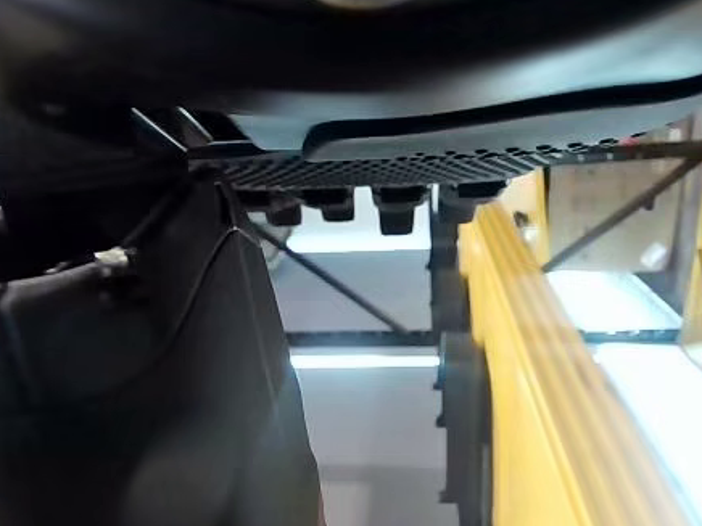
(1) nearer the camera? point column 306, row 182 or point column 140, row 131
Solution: Point column 140, row 131
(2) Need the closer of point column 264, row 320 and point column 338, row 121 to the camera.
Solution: Point column 338, row 121
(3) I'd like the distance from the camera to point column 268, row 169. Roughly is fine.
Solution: 82 millimetres
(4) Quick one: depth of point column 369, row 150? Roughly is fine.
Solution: 71 millimetres
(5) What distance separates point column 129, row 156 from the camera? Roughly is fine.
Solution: 60 millimetres
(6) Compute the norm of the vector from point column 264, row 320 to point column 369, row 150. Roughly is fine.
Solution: 35 millimetres
